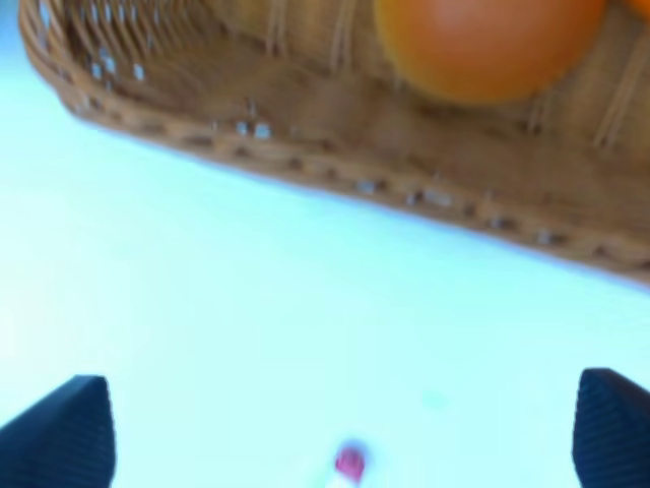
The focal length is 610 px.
Any idea how far the orange-coloured fruit at (488, 40) is from the basket wall at (305, 113)? 6.2 cm.
Find the distance between the spot at pixel (354, 119) and the camera. 19.9 cm.
Looking at this photo, is the spot at pixel (307, 384) farther from the camera than the basket wall at (305, 113)? True or false? True.
The spot at pixel (178, 230) is how far from the camera? 25.4 cm.
